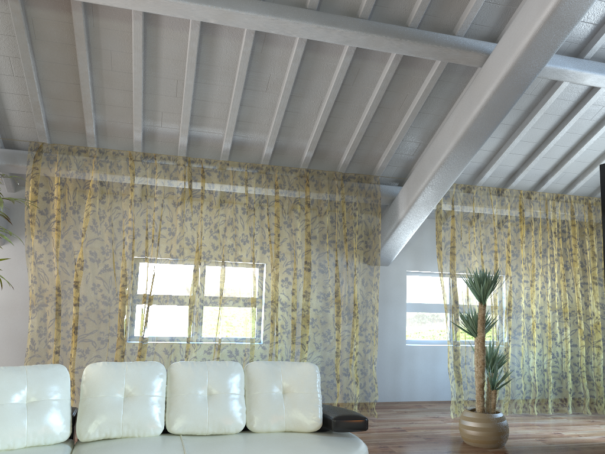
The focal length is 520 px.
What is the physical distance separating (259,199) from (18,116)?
6884mm

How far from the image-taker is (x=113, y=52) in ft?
14.0

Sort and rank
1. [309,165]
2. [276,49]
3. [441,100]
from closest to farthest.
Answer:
1. [276,49]
2. [441,100]
3. [309,165]

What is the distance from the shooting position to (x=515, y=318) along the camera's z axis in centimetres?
1199

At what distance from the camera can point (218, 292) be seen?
10.9 meters

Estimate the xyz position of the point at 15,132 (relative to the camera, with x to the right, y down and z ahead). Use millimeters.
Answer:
(-2692, -890, 4917)

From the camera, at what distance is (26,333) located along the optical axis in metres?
5.42

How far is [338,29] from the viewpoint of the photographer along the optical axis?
3983 millimetres

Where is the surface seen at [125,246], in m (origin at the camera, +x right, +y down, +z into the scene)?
(-3.64, 0.40, 10.79)

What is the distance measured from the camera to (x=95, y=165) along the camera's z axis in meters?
10.8

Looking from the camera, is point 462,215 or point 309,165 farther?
point 462,215

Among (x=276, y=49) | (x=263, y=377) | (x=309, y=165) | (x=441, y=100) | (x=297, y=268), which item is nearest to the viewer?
(x=263, y=377)

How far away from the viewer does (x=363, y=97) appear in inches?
194

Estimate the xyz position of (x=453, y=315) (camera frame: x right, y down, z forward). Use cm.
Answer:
(475, 280, 1649)

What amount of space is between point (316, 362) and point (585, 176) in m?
6.36

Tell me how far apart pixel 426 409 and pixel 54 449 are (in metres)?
4.30

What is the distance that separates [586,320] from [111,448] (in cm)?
1275

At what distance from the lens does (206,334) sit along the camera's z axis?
34.8ft

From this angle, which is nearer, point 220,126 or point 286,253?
point 220,126

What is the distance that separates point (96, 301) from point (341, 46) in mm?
8135

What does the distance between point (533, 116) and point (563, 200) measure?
8.55 meters

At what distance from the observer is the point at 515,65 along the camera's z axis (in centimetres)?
402

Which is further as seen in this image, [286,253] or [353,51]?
[286,253]
